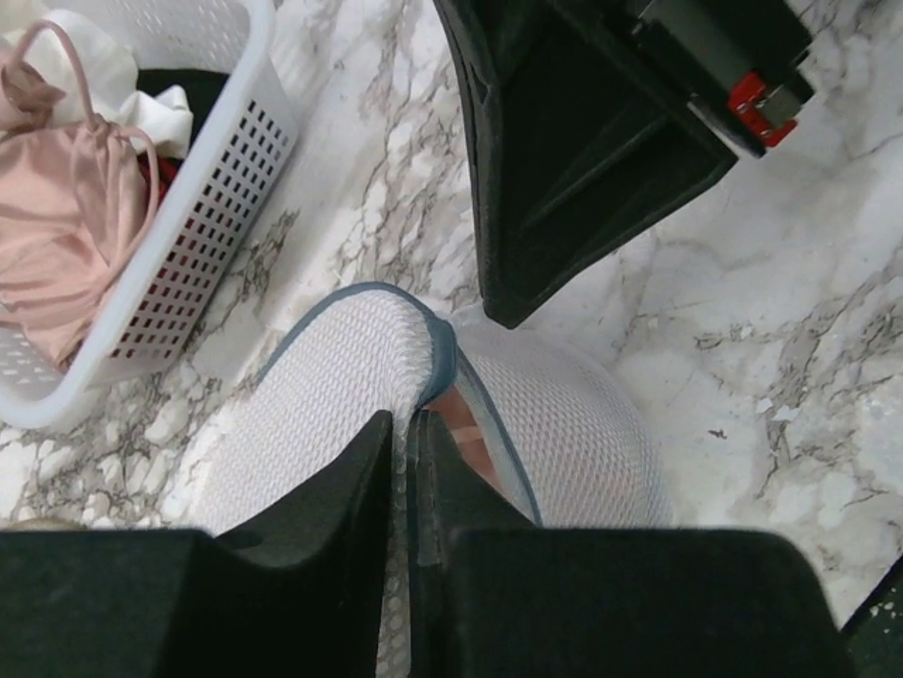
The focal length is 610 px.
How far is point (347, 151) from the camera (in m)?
0.398
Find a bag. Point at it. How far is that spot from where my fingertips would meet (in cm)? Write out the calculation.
Where the fingertips would meet: pixel (403, 423), depth ≈ 14.9 cm
Bag: pixel (47, 201), depth ≈ 34.5 cm
Ahead = object depth - fingertip depth = 34.5 - 14.9 = 19.6 cm
Right of the fingertips ≈ -21.3 cm
Down from the fingertips ≈ -10.1 cm
Distance = √(ahead² + right² + down²) = √(19.6² + (-21.3)² + (-10.1)²) = 30.7 cm
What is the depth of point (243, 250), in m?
0.411
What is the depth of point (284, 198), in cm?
40.8
